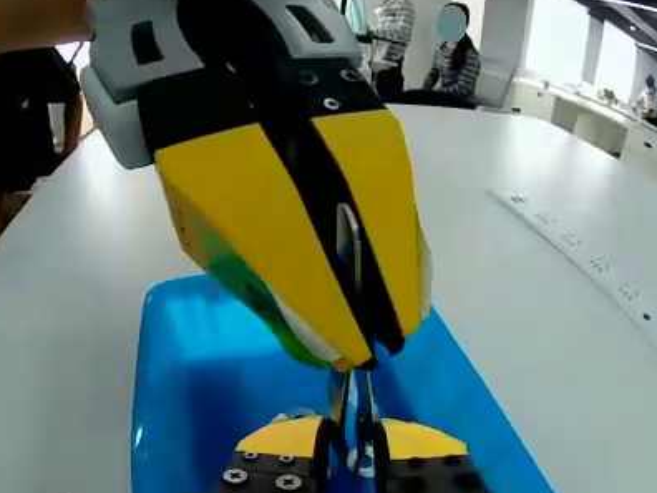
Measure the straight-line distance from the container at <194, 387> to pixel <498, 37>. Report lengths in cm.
435.9

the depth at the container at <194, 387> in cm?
15.8

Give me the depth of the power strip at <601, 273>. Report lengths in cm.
25.5

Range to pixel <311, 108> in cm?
7.5

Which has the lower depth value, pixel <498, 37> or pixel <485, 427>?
pixel <485, 427>

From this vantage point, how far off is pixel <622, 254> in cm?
28.4

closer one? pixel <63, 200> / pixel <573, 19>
pixel <63, 200>

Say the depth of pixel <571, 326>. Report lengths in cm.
20.2

